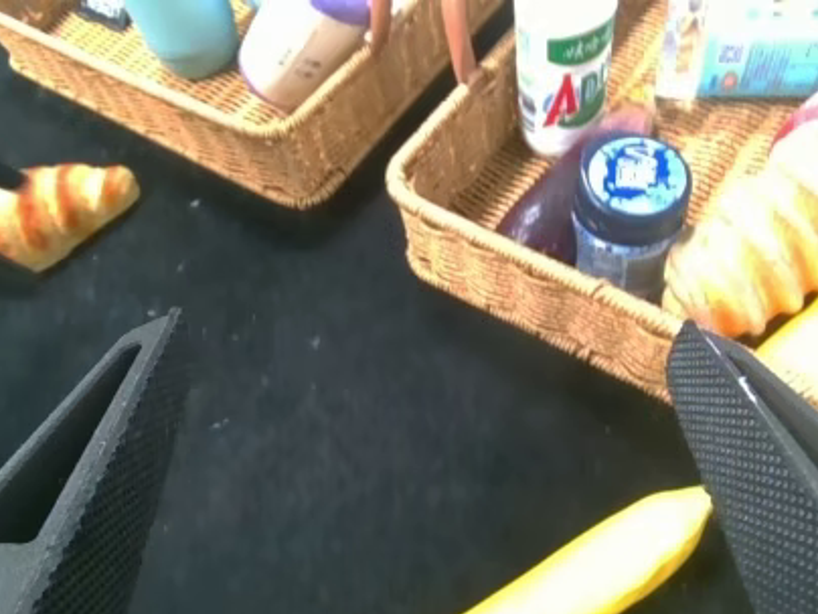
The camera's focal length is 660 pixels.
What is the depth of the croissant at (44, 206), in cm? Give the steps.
Actual size ~ 6.7 cm
Edge pixels: (32, 167), (61, 260)
Apparent size = sqrt((61 - 32)**2 + (260 - 167)**2) = 97 px
Depth = focal length * actual size / apparent size = 660 * 6.7 / 97 = 45.6 cm
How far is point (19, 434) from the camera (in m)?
0.413
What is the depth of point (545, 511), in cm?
31.9
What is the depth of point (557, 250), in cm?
34.1
